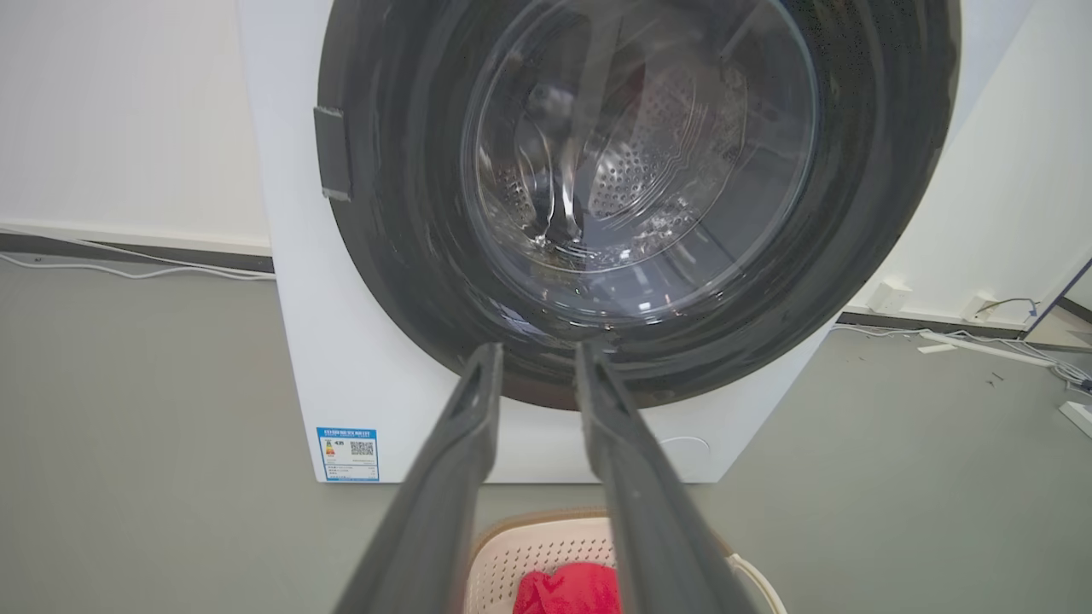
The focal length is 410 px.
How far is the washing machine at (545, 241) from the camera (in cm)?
35.0
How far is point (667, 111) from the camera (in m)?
0.35
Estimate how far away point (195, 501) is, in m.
0.49
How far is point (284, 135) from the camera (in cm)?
29.3
